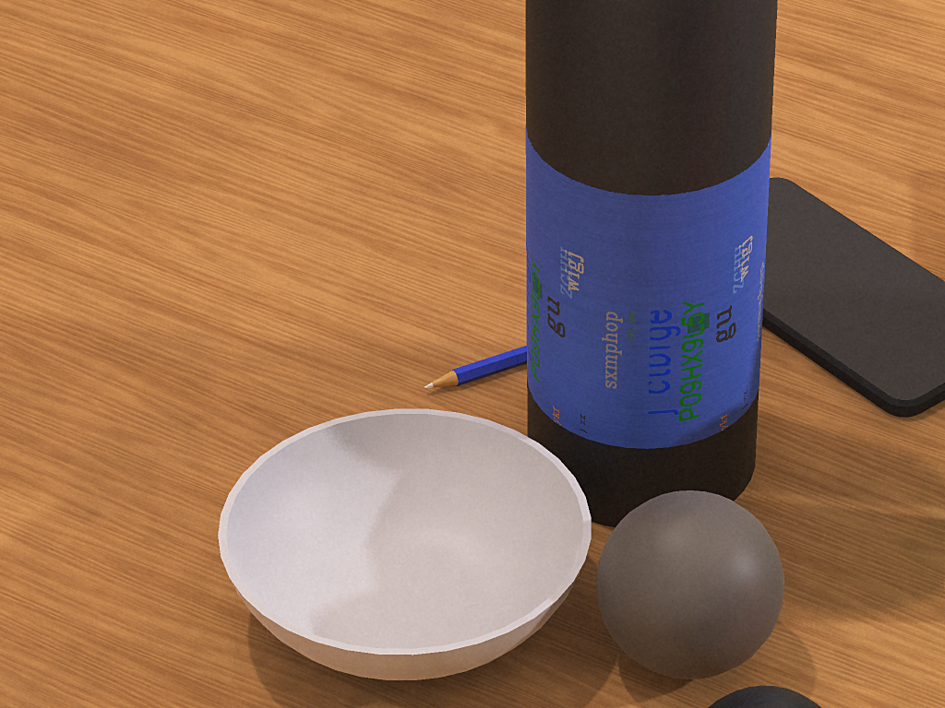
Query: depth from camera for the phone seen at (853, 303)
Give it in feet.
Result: Close to 4.6 ft.
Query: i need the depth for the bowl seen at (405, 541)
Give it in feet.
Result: Its depth is about 4.3 ft.
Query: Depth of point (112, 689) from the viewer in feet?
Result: That's 4.1 ft.
